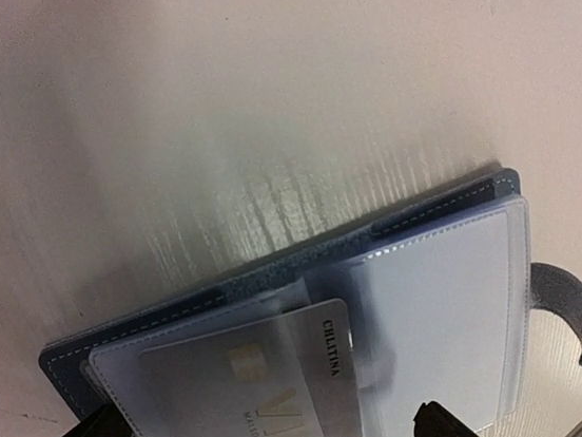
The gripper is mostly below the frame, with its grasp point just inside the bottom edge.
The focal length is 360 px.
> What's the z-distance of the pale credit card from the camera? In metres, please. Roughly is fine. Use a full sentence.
The scene depth at the pale credit card is 0.09 m.
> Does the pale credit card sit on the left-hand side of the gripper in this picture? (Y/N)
Y
